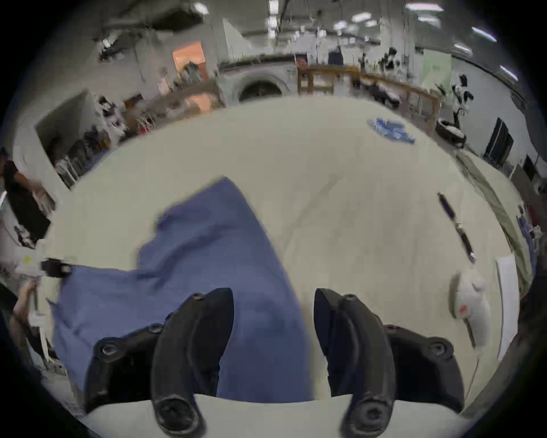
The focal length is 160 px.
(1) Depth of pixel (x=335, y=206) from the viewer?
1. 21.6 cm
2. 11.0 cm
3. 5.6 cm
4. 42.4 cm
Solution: 1. 21.6 cm
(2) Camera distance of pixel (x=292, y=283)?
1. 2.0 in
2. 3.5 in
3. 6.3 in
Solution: 3. 6.3 in
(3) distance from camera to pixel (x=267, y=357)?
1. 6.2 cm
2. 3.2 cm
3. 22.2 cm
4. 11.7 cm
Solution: 4. 11.7 cm
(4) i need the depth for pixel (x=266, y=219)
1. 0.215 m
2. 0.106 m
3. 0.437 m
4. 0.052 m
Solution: 1. 0.215 m
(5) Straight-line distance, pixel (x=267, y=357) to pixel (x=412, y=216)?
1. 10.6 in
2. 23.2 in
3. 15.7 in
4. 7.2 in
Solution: 1. 10.6 in
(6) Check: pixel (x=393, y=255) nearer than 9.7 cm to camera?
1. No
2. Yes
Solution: 1. No
